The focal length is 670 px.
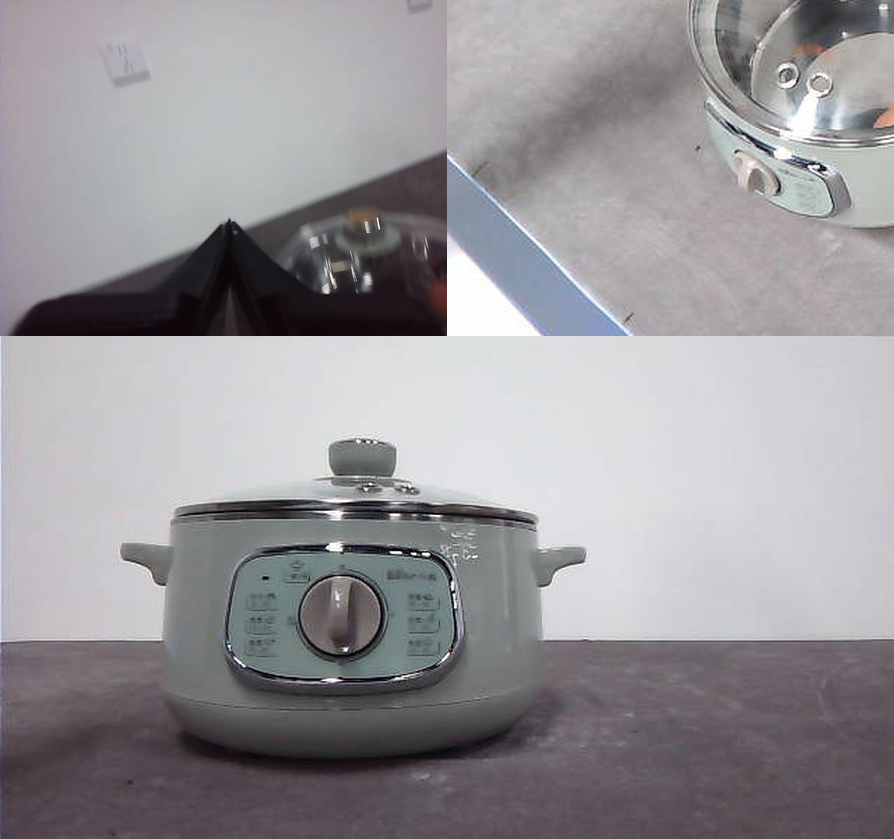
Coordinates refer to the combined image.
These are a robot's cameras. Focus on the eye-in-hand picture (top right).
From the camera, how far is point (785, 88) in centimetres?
52.7

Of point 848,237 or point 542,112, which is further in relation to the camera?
point 542,112

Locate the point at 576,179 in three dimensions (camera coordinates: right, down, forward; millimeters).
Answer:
(-83, 11, 614)

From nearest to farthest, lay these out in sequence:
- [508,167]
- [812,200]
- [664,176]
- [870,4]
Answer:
[812,200] < [870,4] < [664,176] < [508,167]

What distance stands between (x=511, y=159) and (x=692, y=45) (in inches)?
10.08

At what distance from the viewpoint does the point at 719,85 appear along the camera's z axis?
45.1cm

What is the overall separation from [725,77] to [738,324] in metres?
0.185

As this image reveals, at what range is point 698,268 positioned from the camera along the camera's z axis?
53.2cm

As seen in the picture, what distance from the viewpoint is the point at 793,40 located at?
1.799 feet

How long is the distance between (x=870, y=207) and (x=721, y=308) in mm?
143

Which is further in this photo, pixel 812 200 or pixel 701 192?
pixel 701 192

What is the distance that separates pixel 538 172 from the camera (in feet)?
2.069

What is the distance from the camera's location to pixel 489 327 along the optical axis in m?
0.562

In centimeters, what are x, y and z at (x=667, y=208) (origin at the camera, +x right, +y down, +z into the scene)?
(-0.3, 3.5, 56.9)

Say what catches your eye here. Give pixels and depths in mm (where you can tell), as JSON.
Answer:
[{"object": "pot", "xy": [890, 67], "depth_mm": 517}, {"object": "glass lid", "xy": [875, 3]}]

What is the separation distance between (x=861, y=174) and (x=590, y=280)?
25.3 centimetres

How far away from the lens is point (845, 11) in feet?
1.779

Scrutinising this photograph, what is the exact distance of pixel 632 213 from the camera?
57.8cm
